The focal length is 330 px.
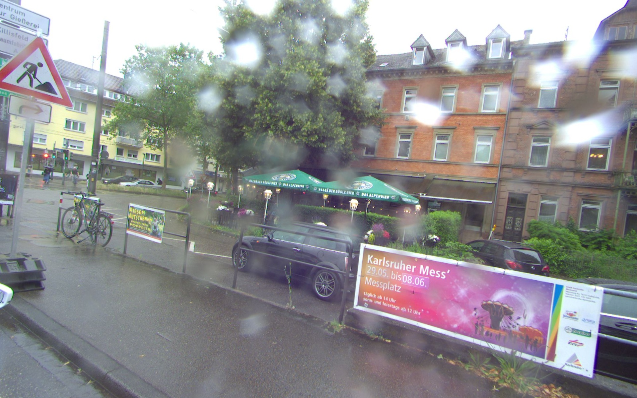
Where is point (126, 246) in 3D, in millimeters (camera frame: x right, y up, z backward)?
(-4947, -955, -8375)

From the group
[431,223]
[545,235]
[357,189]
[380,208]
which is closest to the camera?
[431,223]

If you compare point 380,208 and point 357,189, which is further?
point 380,208

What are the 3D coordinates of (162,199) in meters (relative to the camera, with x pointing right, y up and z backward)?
(-14.65, 0.72, -30.39)

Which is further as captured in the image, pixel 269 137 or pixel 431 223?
pixel 269 137

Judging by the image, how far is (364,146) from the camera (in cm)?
2568

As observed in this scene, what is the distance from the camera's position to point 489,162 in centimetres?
2264

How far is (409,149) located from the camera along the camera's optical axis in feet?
102

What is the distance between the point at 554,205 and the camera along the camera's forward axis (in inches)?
832

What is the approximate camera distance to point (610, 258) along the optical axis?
1723cm

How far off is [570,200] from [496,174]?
14.5 feet

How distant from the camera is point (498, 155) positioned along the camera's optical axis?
22.3m

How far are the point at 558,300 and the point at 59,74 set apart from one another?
6166mm

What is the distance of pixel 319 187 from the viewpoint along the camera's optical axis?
568 inches

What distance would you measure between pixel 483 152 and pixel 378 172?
7.67 m

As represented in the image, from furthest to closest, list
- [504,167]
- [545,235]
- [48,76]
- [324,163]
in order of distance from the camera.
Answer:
[324,163] > [504,167] > [545,235] > [48,76]

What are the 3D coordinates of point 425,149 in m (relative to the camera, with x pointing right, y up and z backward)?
(7.96, 4.23, -24.64)

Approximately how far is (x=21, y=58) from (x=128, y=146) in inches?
2190

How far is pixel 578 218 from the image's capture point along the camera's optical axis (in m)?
20.1

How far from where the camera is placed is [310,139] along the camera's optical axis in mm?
18676

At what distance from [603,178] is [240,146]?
22378mm

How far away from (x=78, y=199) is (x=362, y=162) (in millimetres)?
21545

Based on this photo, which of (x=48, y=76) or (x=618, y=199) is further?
(x=618, y=199)
